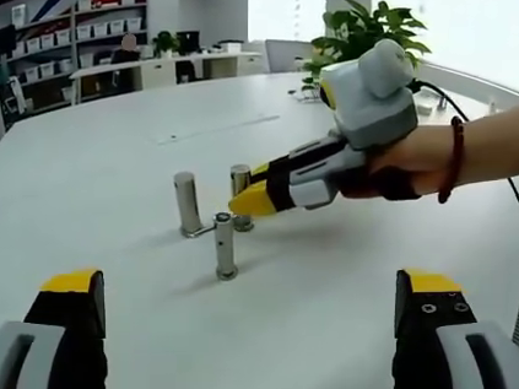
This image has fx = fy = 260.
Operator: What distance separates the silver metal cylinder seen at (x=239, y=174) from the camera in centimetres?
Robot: 24.2
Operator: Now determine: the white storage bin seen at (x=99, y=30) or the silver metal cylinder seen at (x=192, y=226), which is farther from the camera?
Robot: white storage bin
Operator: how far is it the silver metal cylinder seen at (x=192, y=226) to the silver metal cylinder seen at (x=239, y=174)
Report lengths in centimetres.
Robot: 7.0
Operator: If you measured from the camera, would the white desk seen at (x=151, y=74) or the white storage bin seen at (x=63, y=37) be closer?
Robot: white desk
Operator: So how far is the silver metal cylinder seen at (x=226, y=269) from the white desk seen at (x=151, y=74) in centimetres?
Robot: 291.5
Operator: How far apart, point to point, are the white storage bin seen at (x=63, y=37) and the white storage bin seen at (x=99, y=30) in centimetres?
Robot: 77.5
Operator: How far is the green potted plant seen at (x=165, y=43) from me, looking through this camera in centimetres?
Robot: 315.2
